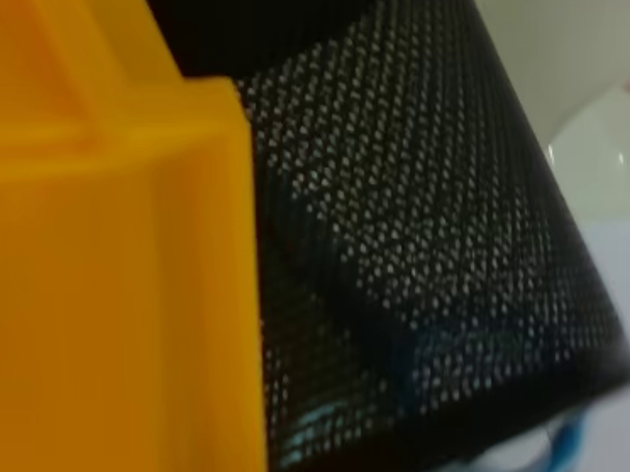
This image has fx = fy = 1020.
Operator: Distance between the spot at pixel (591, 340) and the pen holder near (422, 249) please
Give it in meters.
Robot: 0.029 m
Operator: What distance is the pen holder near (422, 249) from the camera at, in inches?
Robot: 6.1 in
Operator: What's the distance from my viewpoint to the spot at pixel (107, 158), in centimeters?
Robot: 9.7 cm
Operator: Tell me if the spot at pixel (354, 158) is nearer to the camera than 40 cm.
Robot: yep
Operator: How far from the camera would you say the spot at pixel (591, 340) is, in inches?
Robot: 6.2 in
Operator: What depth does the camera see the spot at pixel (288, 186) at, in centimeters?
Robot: 15.6 cm
